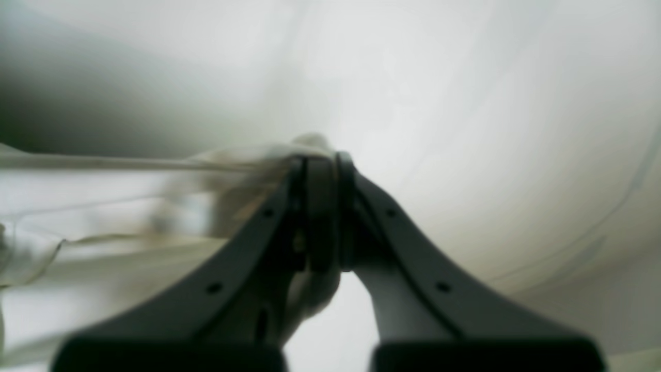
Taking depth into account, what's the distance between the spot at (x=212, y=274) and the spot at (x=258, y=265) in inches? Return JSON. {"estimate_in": 0.4}
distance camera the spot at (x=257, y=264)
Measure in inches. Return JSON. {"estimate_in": 2.6}
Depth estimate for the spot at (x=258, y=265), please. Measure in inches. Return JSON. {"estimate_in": 2.6}
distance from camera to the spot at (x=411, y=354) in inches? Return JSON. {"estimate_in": 1.5}
